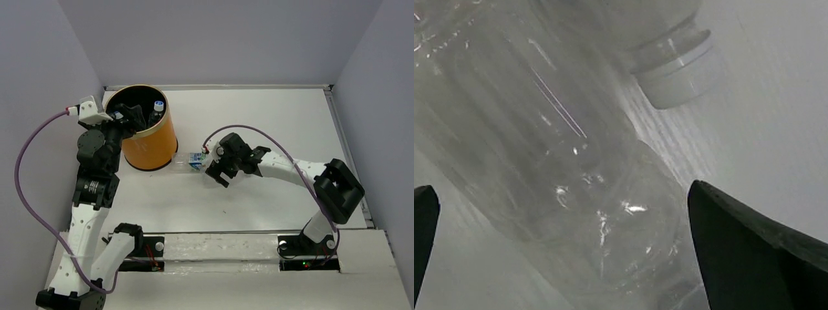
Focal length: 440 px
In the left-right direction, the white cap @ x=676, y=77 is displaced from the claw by 40 millimetres to the right.
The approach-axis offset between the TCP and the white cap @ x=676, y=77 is 32 millimetres.
